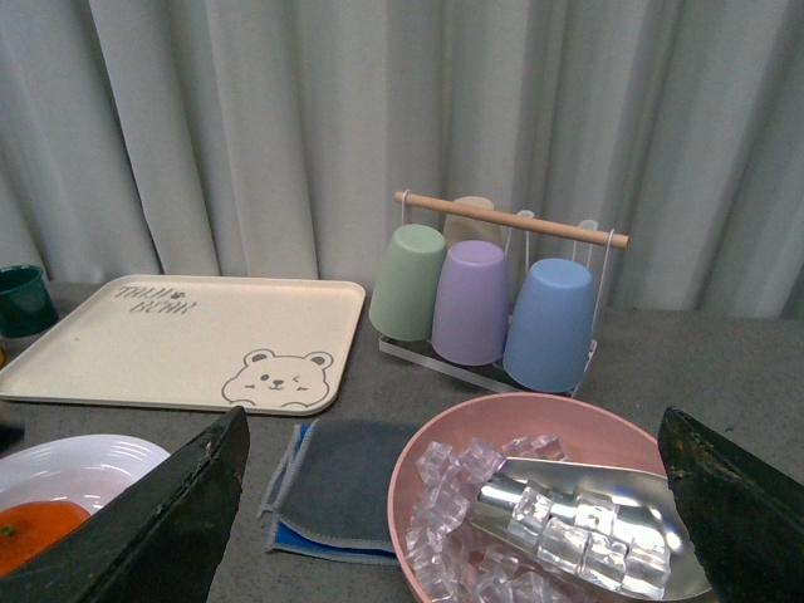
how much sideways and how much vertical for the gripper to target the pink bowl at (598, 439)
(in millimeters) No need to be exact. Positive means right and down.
[137, 201]

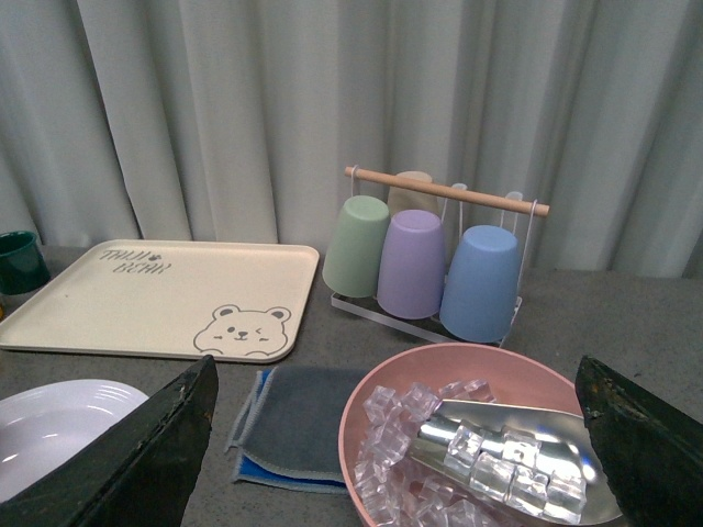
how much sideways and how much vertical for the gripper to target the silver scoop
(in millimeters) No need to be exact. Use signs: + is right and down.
[136, 184]

